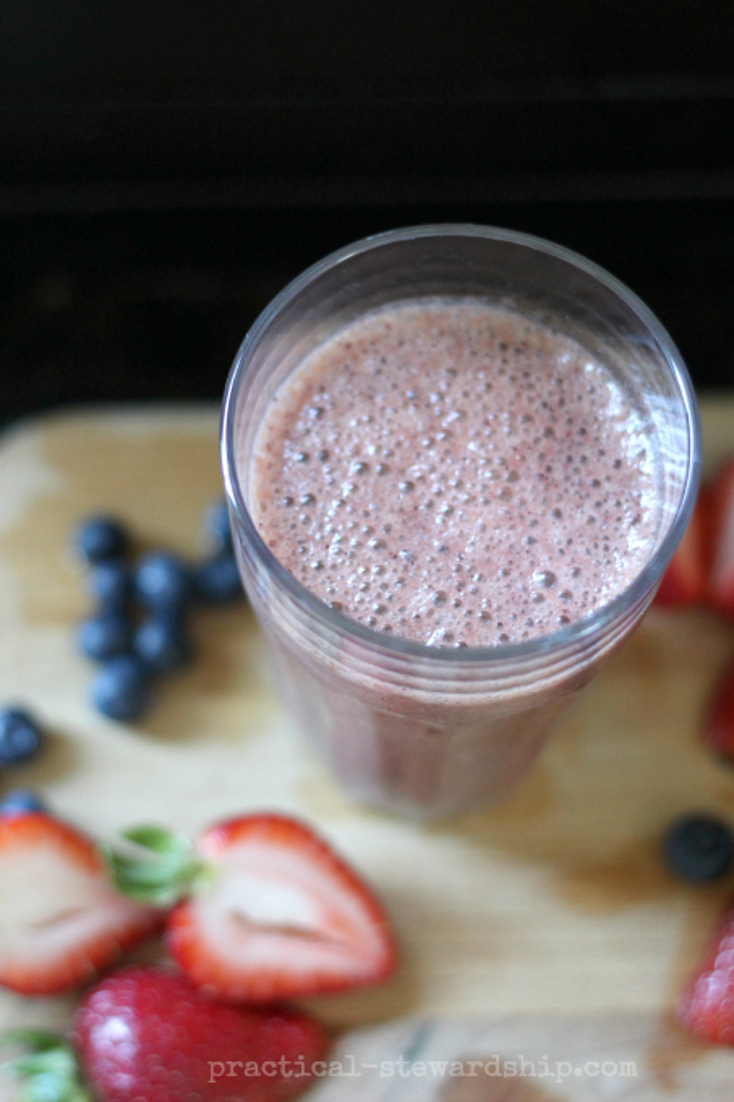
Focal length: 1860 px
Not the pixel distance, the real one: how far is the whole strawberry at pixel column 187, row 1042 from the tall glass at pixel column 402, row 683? 9.4 cm
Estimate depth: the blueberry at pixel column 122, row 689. 39.1 cm
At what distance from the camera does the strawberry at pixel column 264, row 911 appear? 37.4 cm
